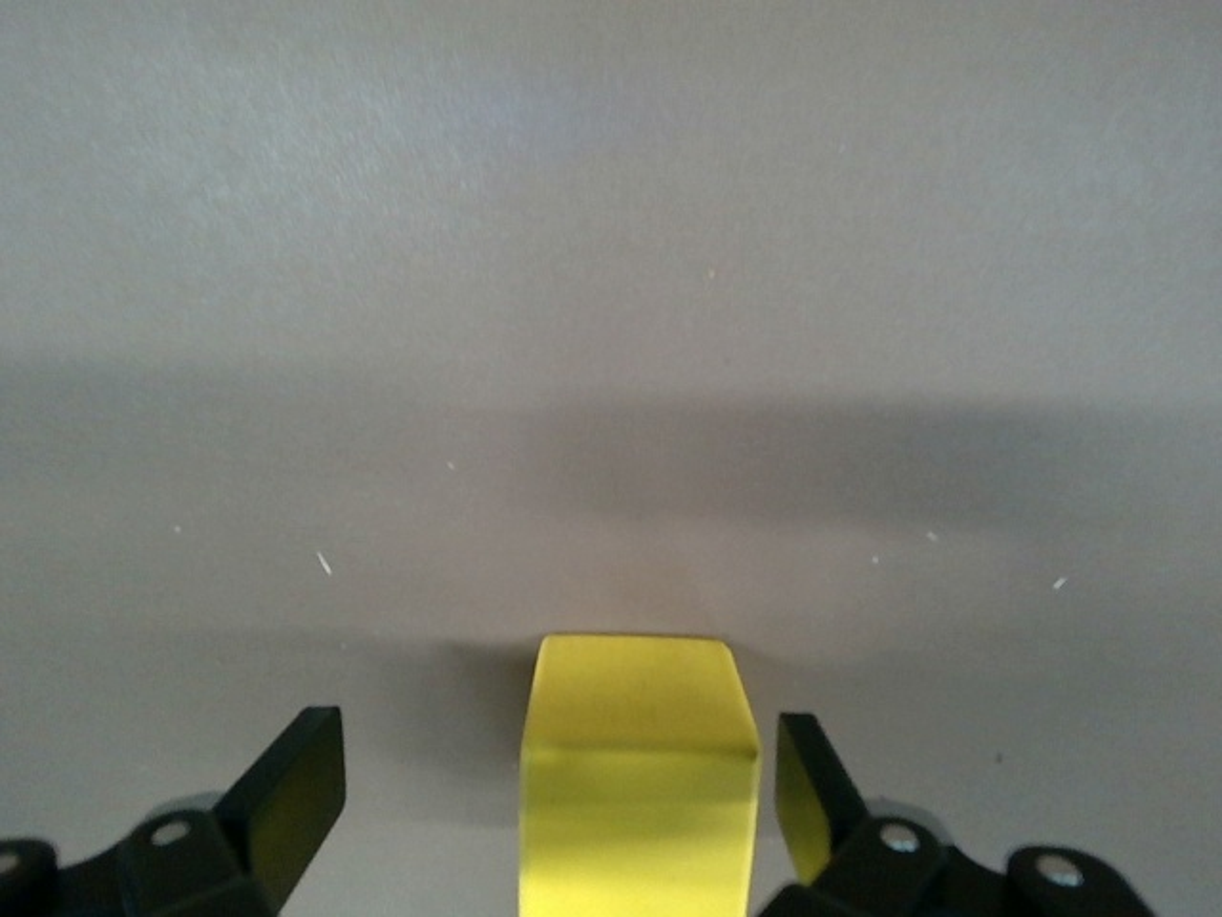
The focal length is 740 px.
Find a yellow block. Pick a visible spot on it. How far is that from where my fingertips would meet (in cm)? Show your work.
Where the fingertips would meet: pixel (567, 730), depth ≈ 16.4 cm
Yellow block: pixel (642, 740), depth ≈ 15.1 cm
Ahead = object depth − fingertip depth = 15.1 − 16.4 = -1.3 cm
Right of the fingertips ≈ 1.6 cm
Down from the fingertips ≈ -0.3 cm
Distance = √(ahead² + right² + down²) = √((-1.3)² + 1.6² + (-0.3)²) = 2.1 cm
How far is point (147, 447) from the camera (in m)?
0.189
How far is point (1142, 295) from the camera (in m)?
0.177
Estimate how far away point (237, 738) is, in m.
0.207
